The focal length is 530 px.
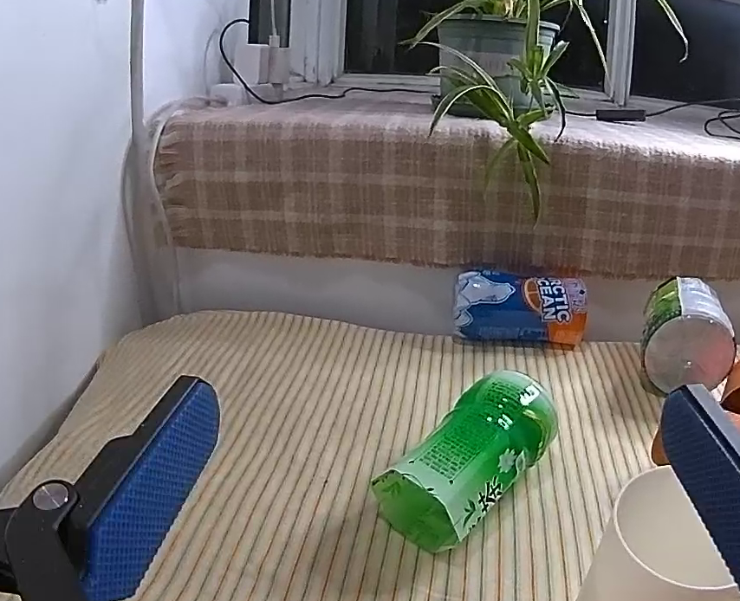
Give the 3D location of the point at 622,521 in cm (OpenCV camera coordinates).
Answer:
(11.1, 10.5, 21.0)

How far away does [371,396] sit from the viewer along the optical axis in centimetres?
42.9

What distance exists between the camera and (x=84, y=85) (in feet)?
1.371

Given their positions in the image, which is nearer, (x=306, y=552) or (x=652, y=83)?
(x=306, y=552)

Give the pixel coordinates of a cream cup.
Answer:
(651,594)

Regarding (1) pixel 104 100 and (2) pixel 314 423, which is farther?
(1) pixel 104 100

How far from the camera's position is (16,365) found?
37.8 cm

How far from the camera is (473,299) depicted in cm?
47.9

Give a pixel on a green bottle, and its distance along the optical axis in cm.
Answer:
(468, 474), 27.6 cm

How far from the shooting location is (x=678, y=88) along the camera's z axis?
1079mm

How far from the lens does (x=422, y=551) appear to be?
0.287m

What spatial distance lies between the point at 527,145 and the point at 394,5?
0.968 metres

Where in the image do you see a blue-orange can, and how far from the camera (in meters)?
[520,310], 0.472 meters

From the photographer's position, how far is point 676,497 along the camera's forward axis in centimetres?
20.7

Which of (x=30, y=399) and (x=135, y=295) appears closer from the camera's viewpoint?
(x=30, y=399)

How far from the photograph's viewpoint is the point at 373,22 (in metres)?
1.176

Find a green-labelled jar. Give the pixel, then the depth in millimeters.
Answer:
[684, 336], 380 millimeters

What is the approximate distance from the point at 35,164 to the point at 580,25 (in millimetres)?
1166

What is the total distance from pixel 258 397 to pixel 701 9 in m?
1.310

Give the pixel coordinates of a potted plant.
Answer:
(503, 50)

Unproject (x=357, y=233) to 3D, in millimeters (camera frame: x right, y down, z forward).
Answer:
(-13, -66, 523)

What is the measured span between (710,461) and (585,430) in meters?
0.323
